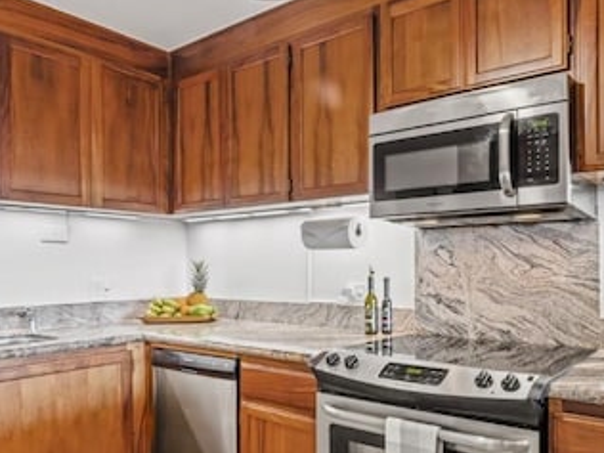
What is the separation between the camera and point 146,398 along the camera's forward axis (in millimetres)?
2727

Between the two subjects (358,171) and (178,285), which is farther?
(178,285)

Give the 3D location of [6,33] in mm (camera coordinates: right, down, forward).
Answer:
(-1260, -822, 2850)

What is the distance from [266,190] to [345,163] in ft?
1.61

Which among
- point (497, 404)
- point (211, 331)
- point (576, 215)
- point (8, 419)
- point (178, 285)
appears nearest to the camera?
point (497, 404)

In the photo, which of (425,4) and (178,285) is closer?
(425,4)

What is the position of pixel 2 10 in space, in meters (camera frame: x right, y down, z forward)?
(-1.26, -0.91, 2.84)

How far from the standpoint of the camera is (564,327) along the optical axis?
1.99 metres

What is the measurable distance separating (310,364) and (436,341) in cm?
55

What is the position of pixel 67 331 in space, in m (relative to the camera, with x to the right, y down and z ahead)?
(-1.14, 0.54, 2.97)

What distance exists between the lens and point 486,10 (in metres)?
2.02

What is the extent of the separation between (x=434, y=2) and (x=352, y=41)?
40cm

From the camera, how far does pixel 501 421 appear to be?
141cm

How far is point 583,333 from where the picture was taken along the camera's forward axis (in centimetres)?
193

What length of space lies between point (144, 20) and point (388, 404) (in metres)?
2.27

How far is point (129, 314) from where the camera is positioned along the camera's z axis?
11.2 ft

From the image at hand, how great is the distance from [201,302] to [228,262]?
30 centimetres

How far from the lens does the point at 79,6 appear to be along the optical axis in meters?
2.95

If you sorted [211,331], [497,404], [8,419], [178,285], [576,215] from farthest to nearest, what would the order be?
[178,285], [211,331], [8,419], [576,215], [497,404]

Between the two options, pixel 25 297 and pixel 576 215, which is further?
pixel 25 297

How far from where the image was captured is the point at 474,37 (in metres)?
2.04

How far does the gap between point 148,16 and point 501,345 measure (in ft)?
7.41

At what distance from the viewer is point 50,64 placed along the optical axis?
117 inches
